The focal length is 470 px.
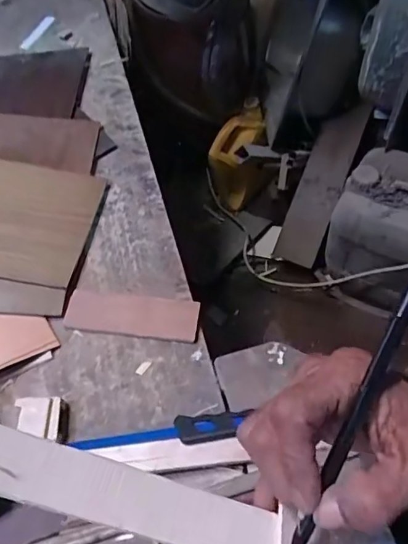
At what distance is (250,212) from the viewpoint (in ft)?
5.054

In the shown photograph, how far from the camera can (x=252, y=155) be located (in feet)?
4.230

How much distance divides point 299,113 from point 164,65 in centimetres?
38.6

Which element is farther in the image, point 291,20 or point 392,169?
point 291,20

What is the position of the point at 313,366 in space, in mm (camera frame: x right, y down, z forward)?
(61, 52, 263)

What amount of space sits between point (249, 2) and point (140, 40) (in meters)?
0.294

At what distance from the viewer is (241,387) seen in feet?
1.743

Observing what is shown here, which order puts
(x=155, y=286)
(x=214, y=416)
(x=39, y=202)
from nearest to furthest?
(x=214, y=416) → (x=155, y=286) → (x=39, y=202)

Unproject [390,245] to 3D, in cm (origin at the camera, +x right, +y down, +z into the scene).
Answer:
(44.6, -6.3, 112.4)

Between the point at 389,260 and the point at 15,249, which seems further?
the point at 389,260

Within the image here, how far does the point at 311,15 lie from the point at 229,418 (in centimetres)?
107.6

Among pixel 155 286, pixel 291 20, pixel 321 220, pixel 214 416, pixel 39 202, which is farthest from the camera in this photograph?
pixel 321 220

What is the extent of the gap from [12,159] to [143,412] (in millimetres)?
453

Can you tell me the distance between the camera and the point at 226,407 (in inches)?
20.46

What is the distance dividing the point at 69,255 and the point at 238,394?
281 millimetres

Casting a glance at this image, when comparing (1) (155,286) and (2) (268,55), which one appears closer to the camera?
(1) (155,286)

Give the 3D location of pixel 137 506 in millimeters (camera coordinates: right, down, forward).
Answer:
(-31, 110, 228)

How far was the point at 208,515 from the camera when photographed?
0.788 feet

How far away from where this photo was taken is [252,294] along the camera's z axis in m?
1.417

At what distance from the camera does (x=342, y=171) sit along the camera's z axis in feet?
4.185

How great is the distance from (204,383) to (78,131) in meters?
0.463

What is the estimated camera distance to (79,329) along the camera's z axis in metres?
0.580

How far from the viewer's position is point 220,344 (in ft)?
4.815
